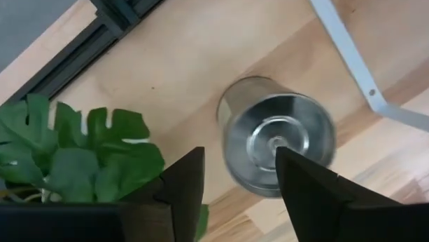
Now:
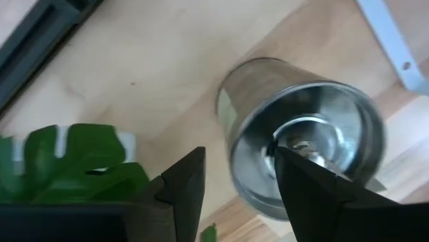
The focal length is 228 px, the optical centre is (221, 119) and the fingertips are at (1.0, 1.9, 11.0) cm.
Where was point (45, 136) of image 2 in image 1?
[99, 114]
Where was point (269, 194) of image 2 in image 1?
[253, 178]
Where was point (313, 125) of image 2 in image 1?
[286, 125]
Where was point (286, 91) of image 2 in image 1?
[267, 97]
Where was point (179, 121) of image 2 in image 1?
[186, 121]
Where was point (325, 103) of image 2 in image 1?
[296, 110]
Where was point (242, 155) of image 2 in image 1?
[233, 142]
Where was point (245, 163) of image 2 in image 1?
[235, 149]
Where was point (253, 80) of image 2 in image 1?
[247, 91]
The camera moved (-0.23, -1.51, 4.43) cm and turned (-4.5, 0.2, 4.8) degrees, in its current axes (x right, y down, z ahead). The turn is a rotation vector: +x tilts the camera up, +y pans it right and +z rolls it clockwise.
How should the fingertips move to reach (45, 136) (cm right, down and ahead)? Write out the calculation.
Match in image 1: (99, 114)
Lens distortion: small
Without the rotation = (99, 114) rotated by (4.5, -0.2, -4.8) degrees = (97, 106)
Shift in x = 97 - 45 = 52 px
Pixels from centre = 97 - 221 = -124 px
Depth = (focal length · move right - pixels from centre · move ahead) / shift = (228 · (-0.23) - (-124) · 4.43) / 52 = (-52.44 - (-549.32)) / 52 = 496.88 / 52 = 9.6 cm
Right of the camera = (x - centre x) · depth / focal length = (45 - 221) · 9.6 / 228 = -7.4 cm
Down from the camera = (y - centre y) · depth / focal length = (136 - 119) · 9.6 / 228 = 0.7 cm
From the fingertips = (right, down, depth) - fingertips = (-7.4, 0.7, 9.6) - (1.0, 1.9, 11.0) = (-8.4, -1.2, -1.4) cm
Would closing now pinch that exact spot? no
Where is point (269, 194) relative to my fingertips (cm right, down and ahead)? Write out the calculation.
Match in image 1: (253, 178)
Lens distortion: small
Without the rotation = (253, 178) rotated by (4.5, -0.2, -4.8) degrees = (256, 156)
Shift in y = 156 - 194 = -38 px
Pixels from centre = 156 - 119 = 37 px
Depth = (focal length · move down - pixels from centre · move ahead) / shift = (228 · (-1.51) - 37 · 4.43) / (-38) = (-344.28 - 163.91) / (-38) = -508.19 / (-38) = 13.4 cm
Right of the camera = (x - centre x) · depth / focal length = (269 - 221) · 13.4 / 228 = 2.8 cm
Down from the camera = (y - centre y) · depth / focal length = (194 - 119) · 13.4 / 228 = 4.4 cm
From the fingertips = (right, down, depth) - fingertips = (2.8, 4.4, 13.4) - (1.0, 1.9, 11.0) = (1.8, 2.5, 2.4) cm
Would closing now pinch that exact spot? no
